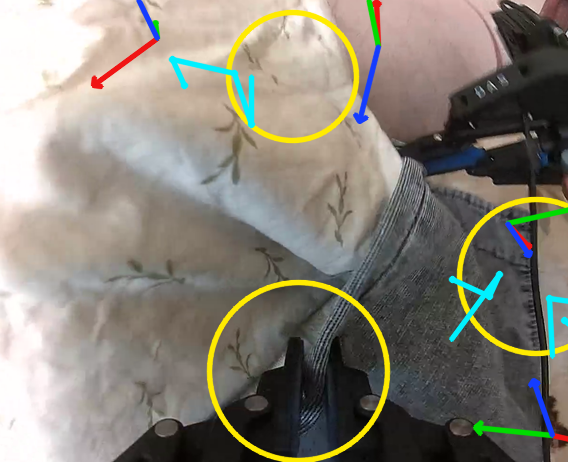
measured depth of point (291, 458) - 0.06 m.
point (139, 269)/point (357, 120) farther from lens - Point (357, 120).
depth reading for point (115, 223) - 0.09 m.
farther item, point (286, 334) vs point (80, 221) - Point (286, 334).
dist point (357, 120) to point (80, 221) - 0.12 m.
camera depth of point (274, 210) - 0.10 m.
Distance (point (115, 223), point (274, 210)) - 0.06 m.
